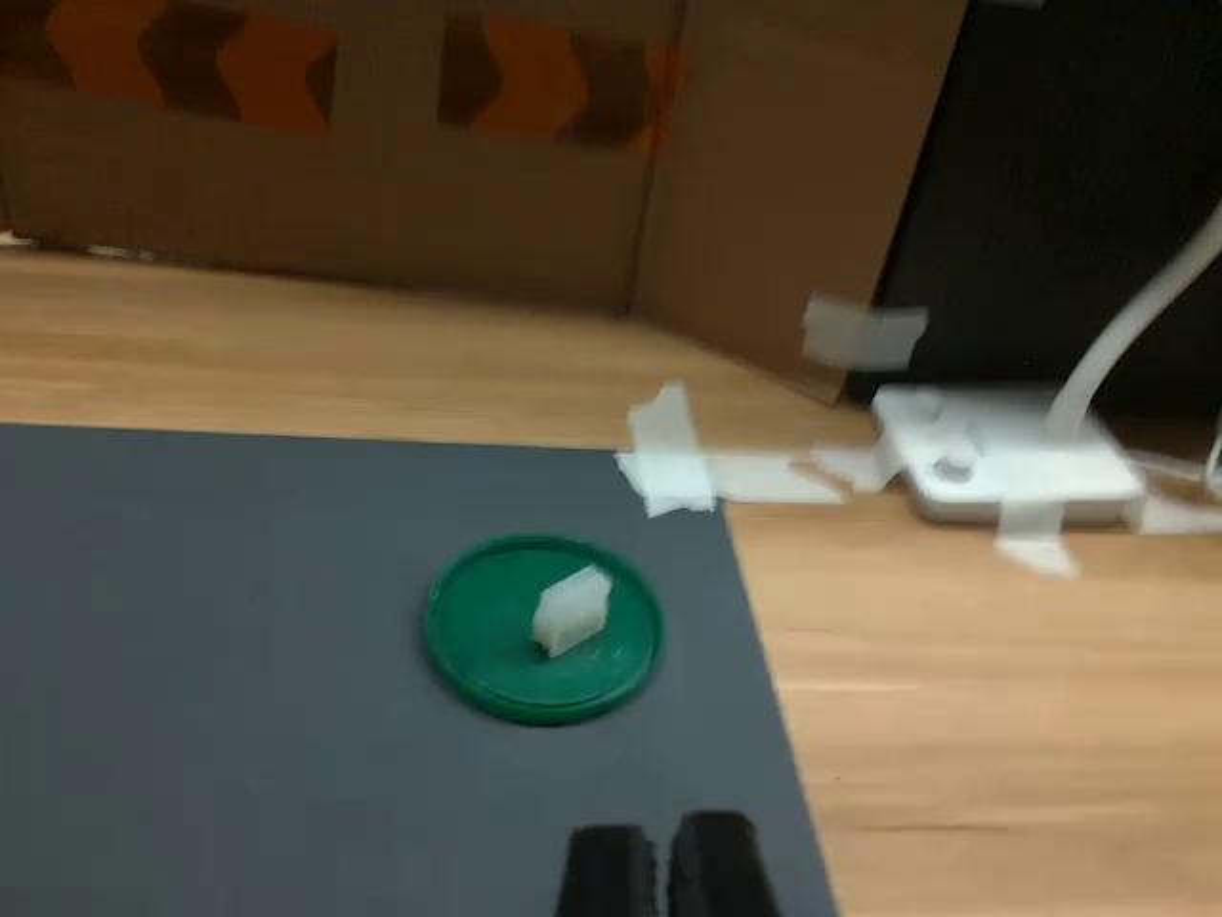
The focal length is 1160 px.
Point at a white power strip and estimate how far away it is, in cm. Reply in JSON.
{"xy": [1003, 455], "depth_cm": 52.4}
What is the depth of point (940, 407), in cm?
54.9
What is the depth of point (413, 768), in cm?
36.4
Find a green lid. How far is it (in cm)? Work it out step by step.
Position in the image: (487, 627)
Edge pixels: (424, 629), (661, 629)
Apparent size = 661 − 424 = 237 px
Actual size ≈ 8.6 cm
Distance from the camera = focal length × actual size / apparent size = 1160 × 8.6 / 237 = 42.1 cm
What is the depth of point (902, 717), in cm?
41.4
